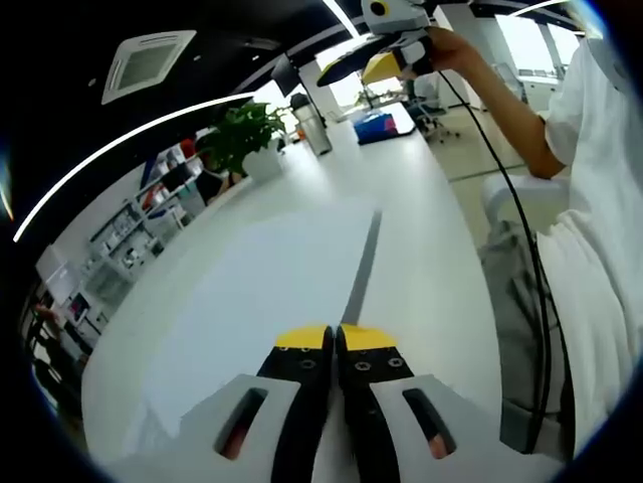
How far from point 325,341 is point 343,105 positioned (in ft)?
17.466

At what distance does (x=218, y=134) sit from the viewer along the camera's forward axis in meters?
0.609

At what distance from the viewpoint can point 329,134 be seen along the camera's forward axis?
1201 mm

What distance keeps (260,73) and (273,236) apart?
574.2cm

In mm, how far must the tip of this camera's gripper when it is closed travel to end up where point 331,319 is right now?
23

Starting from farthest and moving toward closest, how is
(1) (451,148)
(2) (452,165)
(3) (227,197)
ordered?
1. (1) (451,148)
2. (2) (452,165)
3. (3) (227,197)

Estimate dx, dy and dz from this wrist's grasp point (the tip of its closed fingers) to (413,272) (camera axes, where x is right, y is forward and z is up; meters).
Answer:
(0.065, 0.028, 0.023)

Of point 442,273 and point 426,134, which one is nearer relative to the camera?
point 442,273

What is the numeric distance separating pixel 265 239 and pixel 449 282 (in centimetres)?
25.7

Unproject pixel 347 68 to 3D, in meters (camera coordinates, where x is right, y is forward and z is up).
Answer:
(0.020, 0.210, 0.214)

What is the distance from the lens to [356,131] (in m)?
0.599

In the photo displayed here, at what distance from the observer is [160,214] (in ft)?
12.431

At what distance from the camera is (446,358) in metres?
0.091

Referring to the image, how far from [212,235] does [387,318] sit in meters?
0.537

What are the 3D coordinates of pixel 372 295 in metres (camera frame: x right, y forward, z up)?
(0.031, 0.154, -0.044)

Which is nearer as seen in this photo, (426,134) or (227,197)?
(227,197)

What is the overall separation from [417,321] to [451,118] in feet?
16.300

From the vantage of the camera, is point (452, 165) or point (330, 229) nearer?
point (330, 229)

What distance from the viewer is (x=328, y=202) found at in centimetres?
32.7

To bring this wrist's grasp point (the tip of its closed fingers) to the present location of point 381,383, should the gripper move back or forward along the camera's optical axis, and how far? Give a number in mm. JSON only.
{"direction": "back", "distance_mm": 64}

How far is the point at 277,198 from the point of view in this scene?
0.489m

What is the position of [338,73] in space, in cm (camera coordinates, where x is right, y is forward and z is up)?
(0.9, 21.3, 20.7)

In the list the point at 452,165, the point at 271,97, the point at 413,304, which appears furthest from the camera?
the point at 271,97

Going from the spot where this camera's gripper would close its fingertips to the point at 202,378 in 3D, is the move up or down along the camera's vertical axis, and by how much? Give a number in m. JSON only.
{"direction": "down", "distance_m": 0.077}

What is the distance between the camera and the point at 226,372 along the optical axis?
0.132 m

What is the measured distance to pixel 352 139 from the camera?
737mm

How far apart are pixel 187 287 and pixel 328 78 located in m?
0.409
